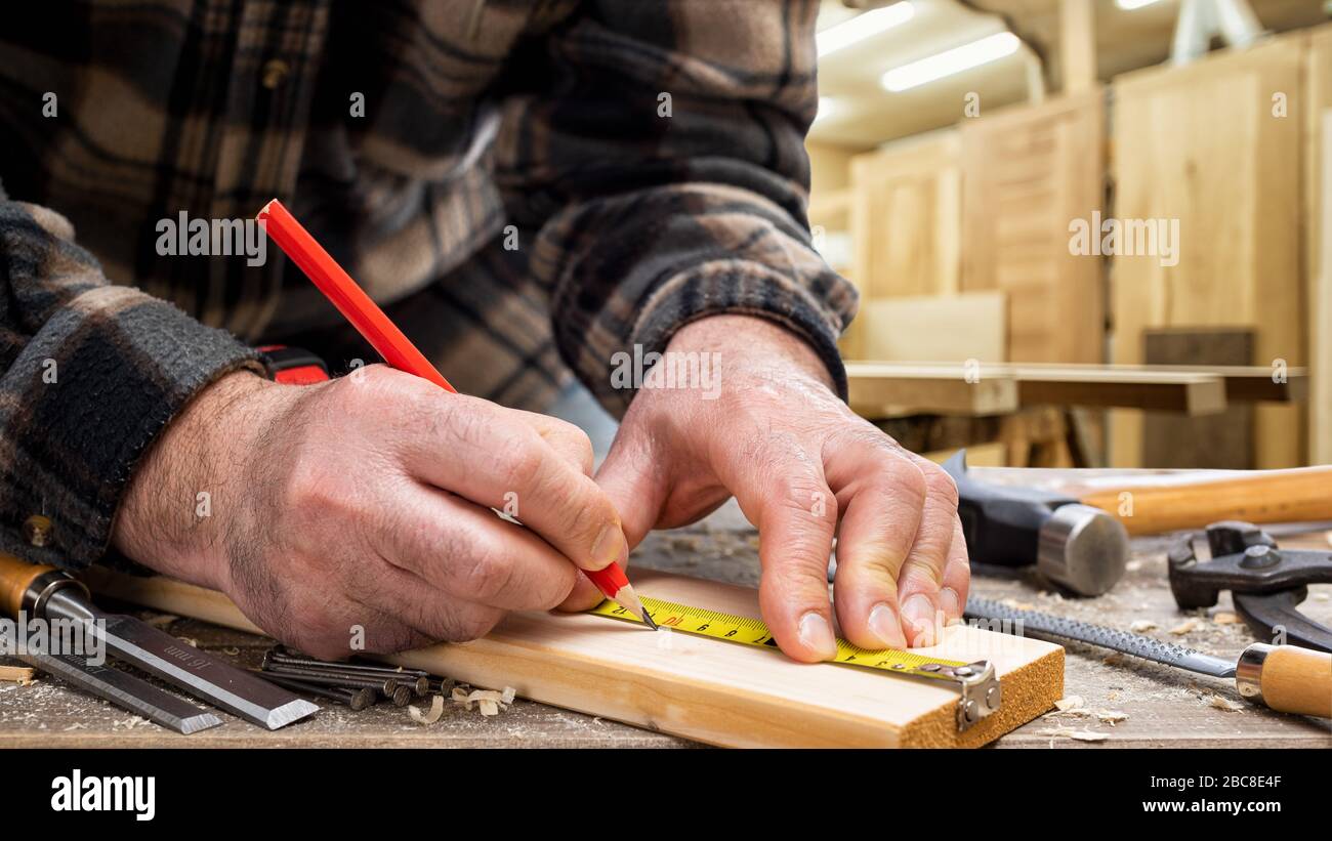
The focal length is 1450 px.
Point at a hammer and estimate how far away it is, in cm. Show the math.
Pixel: (1039, 533)
Opposite edges: (944, 467), (1123, 569)
Size in the image = √((1123 − 944)² + (569 − 467)²) = 206 px
Real size ≈ 7.7 cm
Depth = focal length × real size / size in the image = 1450 × 7.7 / 206 = 54.2 cm
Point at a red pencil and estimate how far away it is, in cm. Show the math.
Pixel: (394, 346)
Opposite edges: (266, 207), (654, 626)
Size in the image = √((654 − 266)² + (626 − 207)²) = 571 px
Real size ≈ 16.3 cm
Depth = focal length × real size / size in the image = 1450 × 16.3 / 571 = 41.4 cm
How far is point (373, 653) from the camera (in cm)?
42.8
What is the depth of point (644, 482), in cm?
50.4
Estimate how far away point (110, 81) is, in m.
0.596
